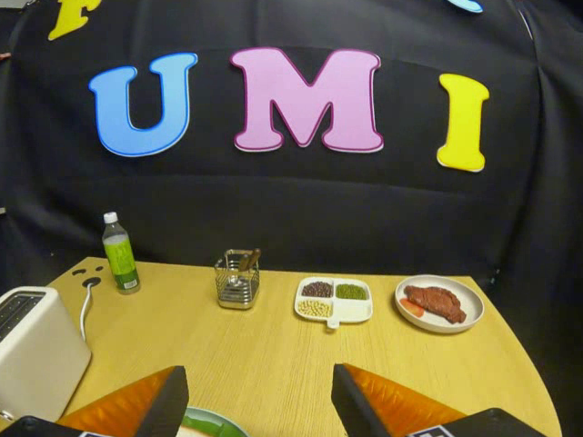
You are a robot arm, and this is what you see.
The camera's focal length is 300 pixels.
Okay, the wood-grain desk located at (273, 361) versus the boxy white toaster located at (21, 351): which one's closer to the camera? Answer in JSON.
Answer: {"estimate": "boxy white toaster"}
Okay, the point at (361, 392) versus the point at (81, 153): which one's closer to the camera? Answer in JSON.
Answer: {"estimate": "point at (361, 392)"}
Okay, the point at (204, 240) versus the point at (315, 400): which one's closer to the camera? Answer in JSON.
Answer: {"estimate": "point at (315, 400)"}
Okay, the point at (417, 326) versus the point at (460, 125): which one's closer to the camera? Answer in JSON.
Answer: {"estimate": "point at (417, 326)"}
